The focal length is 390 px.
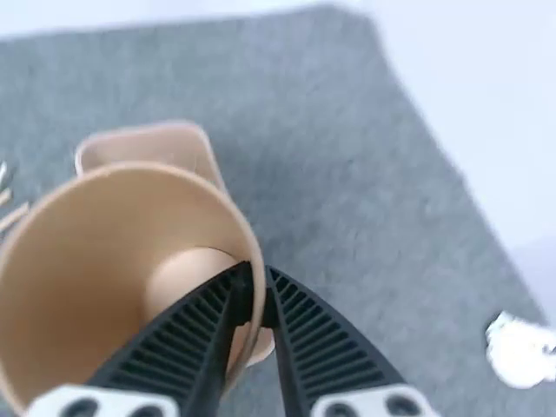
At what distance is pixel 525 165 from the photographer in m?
0.39

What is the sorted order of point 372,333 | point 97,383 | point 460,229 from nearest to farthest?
point 97,383 < point 372,333 < point 460,229

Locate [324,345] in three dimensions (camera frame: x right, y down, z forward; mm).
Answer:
(9, 33, 95)

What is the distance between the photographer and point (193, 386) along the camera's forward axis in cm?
8.2

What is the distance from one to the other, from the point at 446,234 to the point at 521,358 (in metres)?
0.14

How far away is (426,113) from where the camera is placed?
48.2 cm

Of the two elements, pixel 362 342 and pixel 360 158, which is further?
pixel 360 158

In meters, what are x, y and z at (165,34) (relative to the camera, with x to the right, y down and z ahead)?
(-0.137, -0.199, 0.448)

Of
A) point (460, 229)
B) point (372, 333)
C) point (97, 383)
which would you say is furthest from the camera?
point (460, 229)

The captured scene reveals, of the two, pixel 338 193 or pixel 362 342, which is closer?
pixel 362 342

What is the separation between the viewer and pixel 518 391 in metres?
0.37

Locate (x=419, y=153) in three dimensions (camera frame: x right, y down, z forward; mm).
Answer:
(156, -65, 459)

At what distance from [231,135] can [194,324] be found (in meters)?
0.33

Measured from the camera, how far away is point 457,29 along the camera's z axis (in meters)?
0.41

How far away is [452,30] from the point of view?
419mm

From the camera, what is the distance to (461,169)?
0.46 metres

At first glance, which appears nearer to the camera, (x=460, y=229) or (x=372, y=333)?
(x=372, y=333)

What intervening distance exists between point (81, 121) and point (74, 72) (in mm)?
61

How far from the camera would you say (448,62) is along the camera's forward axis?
1.429 ft

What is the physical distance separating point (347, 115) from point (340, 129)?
0.89 inches

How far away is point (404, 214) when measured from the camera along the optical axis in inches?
16.61

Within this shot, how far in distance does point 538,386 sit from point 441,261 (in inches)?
5.77

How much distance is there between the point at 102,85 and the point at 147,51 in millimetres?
65
